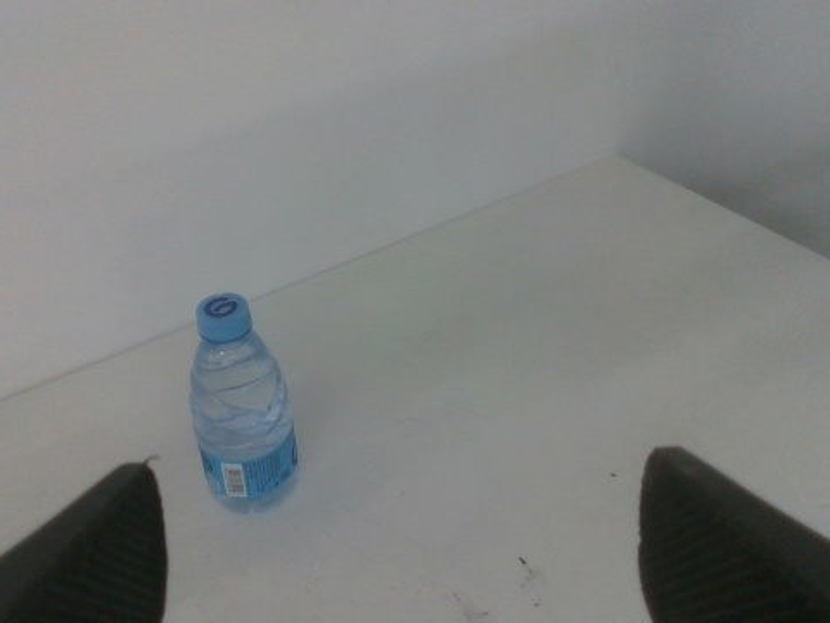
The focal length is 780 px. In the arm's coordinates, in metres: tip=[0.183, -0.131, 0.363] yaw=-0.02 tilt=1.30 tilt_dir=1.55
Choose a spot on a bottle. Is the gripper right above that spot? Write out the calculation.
Bottle: at (241, 407)
Spot straight below the gripper: below the image
Offset right in the image: about -0.090 m
Offset up in the image: about 0.272 m
Image right, in the arm's axes = (cos(yaw), sin(yaw)) = (cos(-0.02), sin(-0.02)) = (1.000, -0.020)
Image up, in the arm's axes = (-sin(yaw), cos(yaw)) = (0.020, 1.000)
Move = offset right * image right + offset up * image up = -0.090 * (1.000, -0.020) + 0.272 * (0.020, 1.000) = (-0.085, 0.274) m
Target = tip + move = (0.183, -0.131) + (-0.085, 0.274) = (0.098, 0.143) m
Distance to move = sqrt((-0.085)^2 + 0.274^2) = 0.287 m
Lined up (within 0.02 m)? 0.287 >= 0.02, so no
